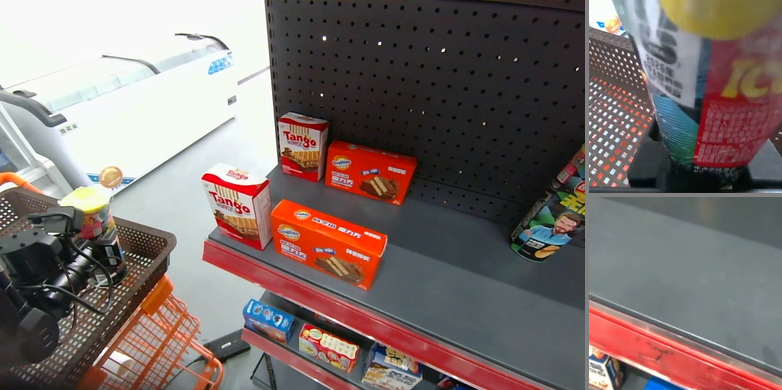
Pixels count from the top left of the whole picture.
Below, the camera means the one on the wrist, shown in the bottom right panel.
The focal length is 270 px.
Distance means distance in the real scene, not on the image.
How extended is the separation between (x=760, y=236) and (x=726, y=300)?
12.1 centimetres

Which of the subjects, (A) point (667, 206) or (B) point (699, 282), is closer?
(B) point (699, 282)

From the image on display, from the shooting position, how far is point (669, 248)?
1.062 ft

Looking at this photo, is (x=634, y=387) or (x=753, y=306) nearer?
(x=753, y=306)

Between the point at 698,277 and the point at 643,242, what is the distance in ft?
0.27

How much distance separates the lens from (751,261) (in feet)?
1.08

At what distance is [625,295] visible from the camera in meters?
0.27

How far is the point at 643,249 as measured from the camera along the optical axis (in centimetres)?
31.8

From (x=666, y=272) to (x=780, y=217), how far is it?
7.74 inches

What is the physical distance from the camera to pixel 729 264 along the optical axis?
321 millimetres

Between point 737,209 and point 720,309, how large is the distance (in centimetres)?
17.6

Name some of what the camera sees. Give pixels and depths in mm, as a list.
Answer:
- grey shelf (740, 262): 324 mm

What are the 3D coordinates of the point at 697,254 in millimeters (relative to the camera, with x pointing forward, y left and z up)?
(323, -13, 45)

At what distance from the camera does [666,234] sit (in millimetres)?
339

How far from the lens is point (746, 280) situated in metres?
0.31

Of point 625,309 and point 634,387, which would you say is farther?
point 634,387

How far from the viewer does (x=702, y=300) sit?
28.1 centimetres

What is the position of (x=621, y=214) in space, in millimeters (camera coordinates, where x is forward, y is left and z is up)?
(356, 83, 102)
